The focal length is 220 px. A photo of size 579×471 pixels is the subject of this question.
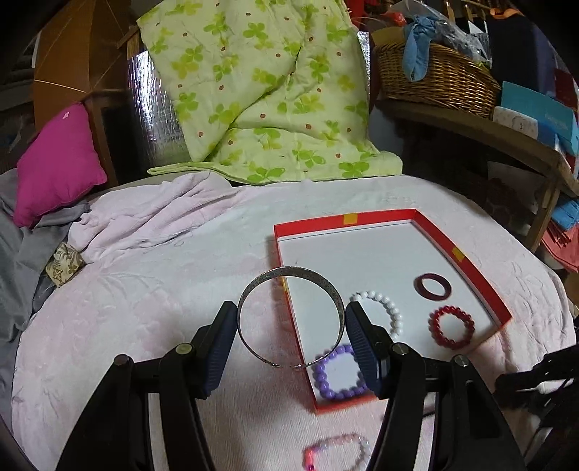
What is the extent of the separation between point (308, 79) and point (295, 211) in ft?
1.987

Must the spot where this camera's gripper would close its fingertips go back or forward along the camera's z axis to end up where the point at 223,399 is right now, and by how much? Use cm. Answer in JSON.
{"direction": "forward", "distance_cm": 3.8}

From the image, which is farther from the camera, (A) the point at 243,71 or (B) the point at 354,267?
(A) the point at 243,71

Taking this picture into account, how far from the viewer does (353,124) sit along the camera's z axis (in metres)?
0.729

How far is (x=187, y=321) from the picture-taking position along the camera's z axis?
0.242m

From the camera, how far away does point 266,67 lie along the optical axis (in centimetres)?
58.5

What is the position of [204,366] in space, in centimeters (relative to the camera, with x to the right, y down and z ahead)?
(-3.1, 4.3, 6.9)

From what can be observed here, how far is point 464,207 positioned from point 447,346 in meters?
0.448

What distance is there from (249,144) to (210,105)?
21.0 cm

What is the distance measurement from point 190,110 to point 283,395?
33.99 inches

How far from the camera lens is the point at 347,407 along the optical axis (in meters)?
0.154

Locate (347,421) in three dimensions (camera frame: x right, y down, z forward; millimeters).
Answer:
(50, 150, 145)

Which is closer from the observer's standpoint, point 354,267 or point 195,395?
point 195,395

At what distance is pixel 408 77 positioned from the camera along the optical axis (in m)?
0.411

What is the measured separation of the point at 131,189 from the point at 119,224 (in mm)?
143

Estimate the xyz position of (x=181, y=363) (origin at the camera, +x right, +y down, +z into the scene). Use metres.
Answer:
(-0.039, 0.041, 0.066)

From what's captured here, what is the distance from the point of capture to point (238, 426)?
0.147 metres

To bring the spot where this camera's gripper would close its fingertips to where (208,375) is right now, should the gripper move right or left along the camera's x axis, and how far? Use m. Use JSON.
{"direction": "left", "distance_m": 0.029}

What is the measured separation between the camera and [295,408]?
16.1cm

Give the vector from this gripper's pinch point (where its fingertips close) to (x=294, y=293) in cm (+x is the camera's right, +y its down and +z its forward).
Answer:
(0.7, 1.9, 13.1)

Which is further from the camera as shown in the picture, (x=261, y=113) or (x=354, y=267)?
(x=261, y=113)

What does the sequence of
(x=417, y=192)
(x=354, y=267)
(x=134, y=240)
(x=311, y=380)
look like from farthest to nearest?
(x=417, y=192)
(x=134, y=240)
(x=354, y=267)
(x=311, y=380)

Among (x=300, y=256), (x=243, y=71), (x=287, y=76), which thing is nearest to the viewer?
(x=300, y=256)

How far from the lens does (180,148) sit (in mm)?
758

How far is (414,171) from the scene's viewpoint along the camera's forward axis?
96.6 cm

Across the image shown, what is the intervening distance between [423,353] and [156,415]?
28.0cm

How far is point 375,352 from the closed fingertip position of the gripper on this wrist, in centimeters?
6.6
